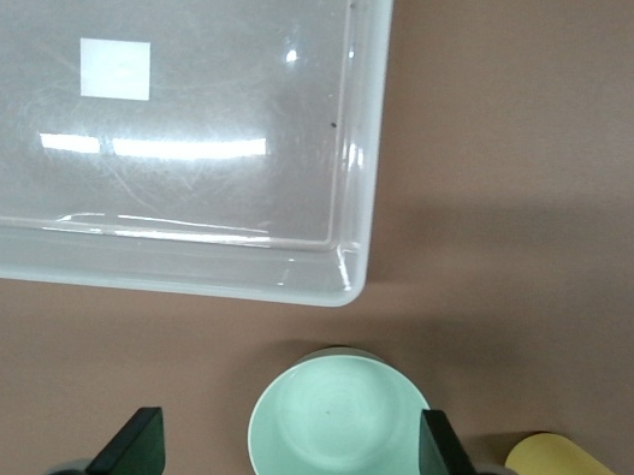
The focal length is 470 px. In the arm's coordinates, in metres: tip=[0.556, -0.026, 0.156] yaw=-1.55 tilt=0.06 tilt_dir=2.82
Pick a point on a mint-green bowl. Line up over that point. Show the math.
Mint-green bowl: at (333, 426)
Where the gripper would land: (310, 320)
Error right in the image: about 0.015 m
Error up in the image: about -0.079 m
Image right, in the arm's axes = (cos(yaw), sin(yaw)) = (cos(-1.55), sin(-1.55)) = (0.021, -1.000)
Image up, in the arm's axes = (-sin(yaw), cos(yaw)) = (1.000, 0.021)
Move = error right * image right + error up * image up = 0.015 * (0.021, -1.000) + (-0.079) * (1.000, 0.021) = (-0.079, -0.017) m
New position = tip + move = (0.556, -0.026) + (-0.079, -0.017) = (0.477, -0.043) m
Length of the move = sqrt((-0.079)^2 + (-0.017)^2) = 0.081 m
Lined up to begin with (within 0.02 m)? 0.081 >= 0.02, so no
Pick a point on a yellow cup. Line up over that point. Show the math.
Yellow cup: at (555, 468)
Where the gripper would land: (310, 320)
Error right in the image: about 0.155 m
Error up in the image: about -0.086 m
Image right, in the arm's axes = (cos(yaw), sin(yaw)) = (cos(-1.55), sin(-1.55)) = (0.021, -1.000)
Image up, in the arm's axes = (-sin(yaw), cos(yaw)) = (1.000, 0.021)
Move = error right * image right + error up * image up = 0.155 * (0.021, -1.000) + (-0.086) * (1.000, 0.021) = (-0.083, -0.157) m
New position = tip + move = (0.556, -0.026) + (-0.083, -0.157) = (0.473, -0.183) m
Length of the move = sqrt((-0.083)^2 + (-0.157)^2) = 0.178 m
Lined up to begin with (within 0.02 m)? 0.178 >= 0.02, so no
